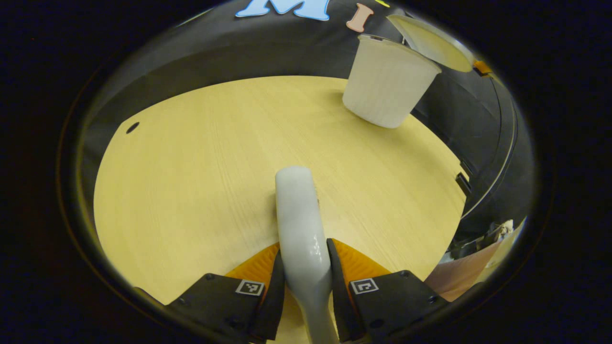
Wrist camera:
The camera sees the white broom handle at pixel 299,210 at a depth of 0.125 m.
The camera sees the bin at pixel 387,88 at a depth of 0.239 m.
Between the spot at pixel 328,74 and the table at pixel 191,163, the nearer to the camera turns out to be the table at pixel 191,163.
From the camera, the spot at pixel 236,159 is more distant than the spot at pixel 190,245 by 0.078 m.
